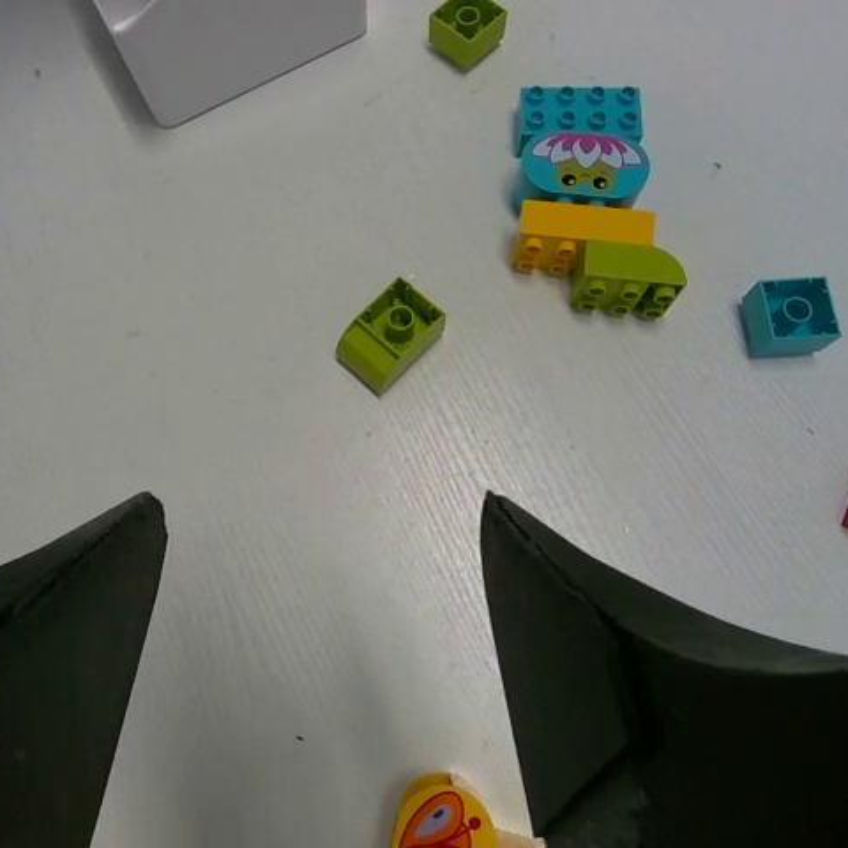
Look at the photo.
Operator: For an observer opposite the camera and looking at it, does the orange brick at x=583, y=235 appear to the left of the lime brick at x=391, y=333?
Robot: yes
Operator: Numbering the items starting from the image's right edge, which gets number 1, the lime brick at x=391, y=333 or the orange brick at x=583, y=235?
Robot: the orange brick
